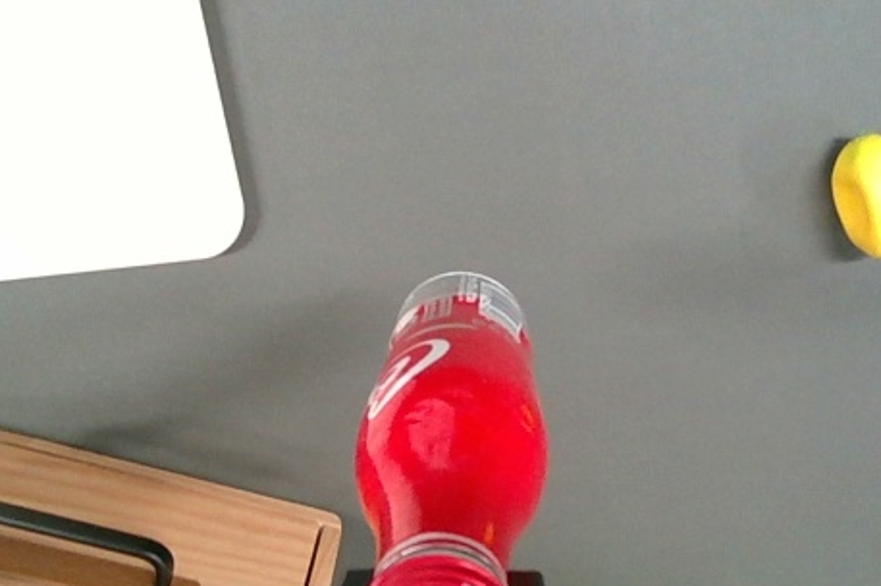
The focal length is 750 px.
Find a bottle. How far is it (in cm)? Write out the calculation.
Position in the image: (452, 450)
Endpoints: (361, 497), (538, 497)
Size in the image = 538 − 361 = 177 px
Actual size ≈ 4.4 cm
Depth = focal length × actual size / size in the image = 750 × 4.4 / 177 = 18.6 cm
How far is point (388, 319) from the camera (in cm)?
52.8
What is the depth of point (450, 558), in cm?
14.1
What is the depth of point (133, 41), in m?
0.444
